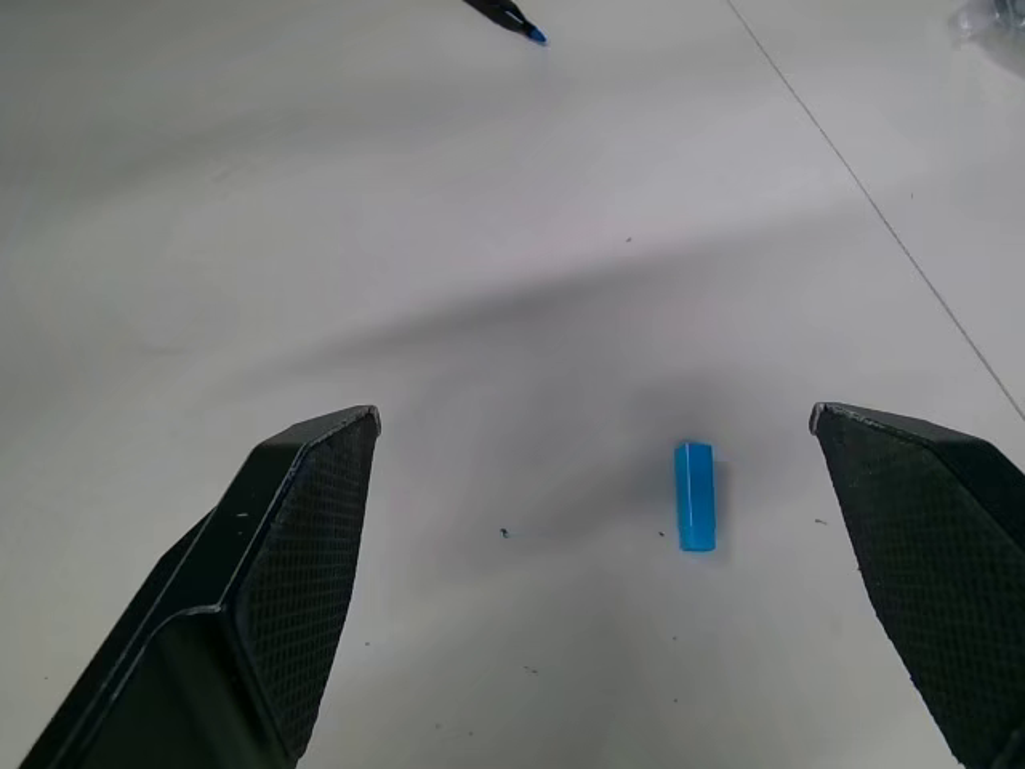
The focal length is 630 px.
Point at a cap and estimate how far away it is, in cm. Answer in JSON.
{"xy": [695, 495], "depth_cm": 19.3}
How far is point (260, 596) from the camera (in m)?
0.061
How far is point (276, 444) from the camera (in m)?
0.076
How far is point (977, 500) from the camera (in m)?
0.066
